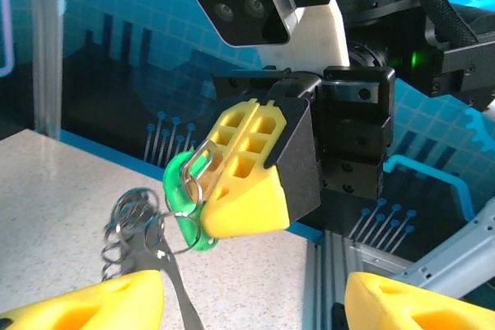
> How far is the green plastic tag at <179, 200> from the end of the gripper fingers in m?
0.049
